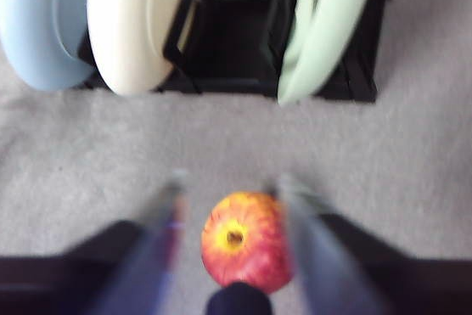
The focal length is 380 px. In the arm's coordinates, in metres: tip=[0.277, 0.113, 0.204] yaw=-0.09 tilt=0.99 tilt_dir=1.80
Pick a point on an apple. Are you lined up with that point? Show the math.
Apple: at (245, 239)
Spot straight below the gripper: (342, 269)
Gap right in the image ≈ -0.050 m
Gap up in the image ≈ 0.013 m
Image right, in the arm's axes = (cos(yaw), sin(yaw)) = (cos(-0.09), sin(-0.09)) = (0.996, -0.090)
Image up, in the arm's axes = (-sin(yaw), cos(yaw)) = (0.090, 0.996)
Move = gap right * image right + gap up * image up = -0.050 * (0.996, -0.090) + 0.013 * (0.090, 0.996) = (-0.049, 0.017) m
New position = tip + move = (0.277, 0.113) + (-0.049, 0.017) = (0.228, 0.130) m
Length of the move = sqrt((-0.049)^2 + 0.017^2) = 0.052 m
Lined up (within 0.02 m)? 0.052 >= 0.02, so no
